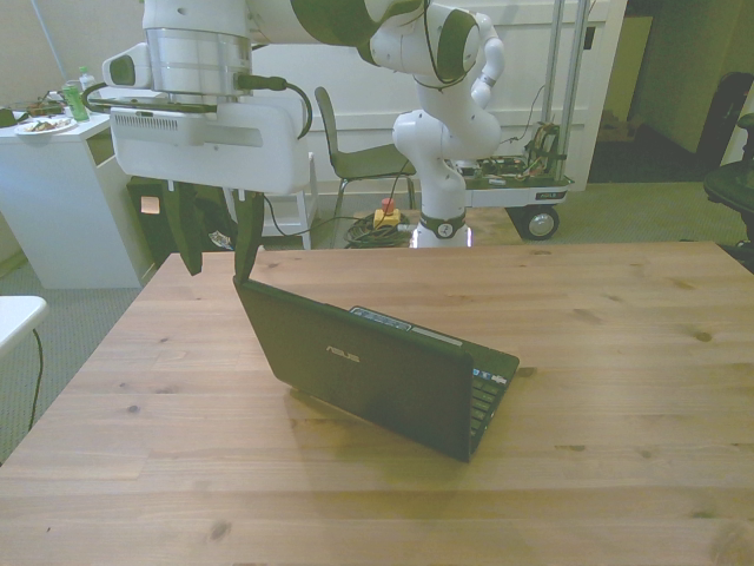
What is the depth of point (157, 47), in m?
0.366
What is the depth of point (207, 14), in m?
0.360
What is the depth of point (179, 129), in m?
0.418
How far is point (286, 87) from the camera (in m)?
0.382
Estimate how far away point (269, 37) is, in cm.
44.5
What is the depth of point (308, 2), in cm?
38.7
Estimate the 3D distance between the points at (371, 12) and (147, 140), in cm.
23.7
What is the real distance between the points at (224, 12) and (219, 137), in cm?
9.7
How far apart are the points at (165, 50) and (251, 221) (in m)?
0.152
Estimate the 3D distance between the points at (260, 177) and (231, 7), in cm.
13.5
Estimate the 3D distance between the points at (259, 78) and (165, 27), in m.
0.083
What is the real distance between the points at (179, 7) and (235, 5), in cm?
4.5
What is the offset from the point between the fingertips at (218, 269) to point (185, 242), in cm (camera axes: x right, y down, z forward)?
-3.1, -2.7, -0.8
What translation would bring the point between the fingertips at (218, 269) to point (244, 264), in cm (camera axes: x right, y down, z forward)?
3.5, -0.4, -2.8
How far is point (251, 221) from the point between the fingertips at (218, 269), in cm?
7.8
